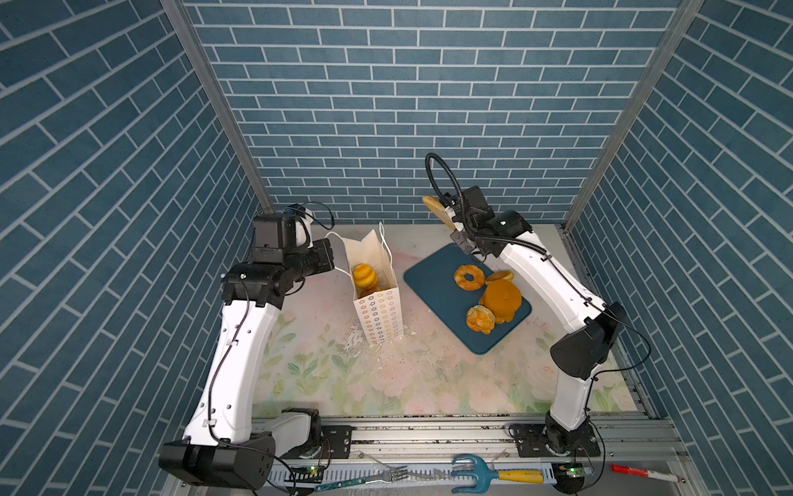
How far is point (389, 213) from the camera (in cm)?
125.2
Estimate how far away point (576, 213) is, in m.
1.22
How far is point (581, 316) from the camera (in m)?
0.48
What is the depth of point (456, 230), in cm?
73.5
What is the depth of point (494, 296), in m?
0.93
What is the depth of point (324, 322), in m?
0.97
